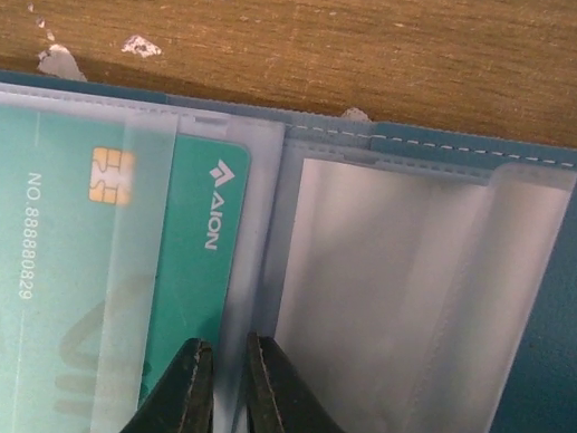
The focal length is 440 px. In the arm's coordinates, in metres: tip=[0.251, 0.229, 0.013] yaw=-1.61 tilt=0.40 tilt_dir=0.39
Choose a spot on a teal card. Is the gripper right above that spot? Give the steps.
Teal card: at (101, 244)
Spot straight below the gripper: (230, 362)
Error right in the picture ≈ -0.024 m
Error up in the picture ≈ 0.028 m
Picture right, in the arm's axes = (cos(yaw), sin(yaw)) = (cos(-1.61), sin(-1.61)) = (-0.039, -0.999)
Picture up, in the arm's axes = (-sin(yaw), cos(yaw)) = (0.999, -0.039)
Move = error right × picture right + error up × picture up = -0.024 × (-0.039, -0.999) + 0.028 × (0.999, -0.039) = (0.029, 0.023) m
New position = tip + move = (0.251, 0.229) + (0.029, 0.023) = (0.280, 0.252) m
Distance to move = √(0.029² + 0.023²) = 0.037 m
Lined up (within 0.02 m)? 0.037 ≥ 0.02, so no
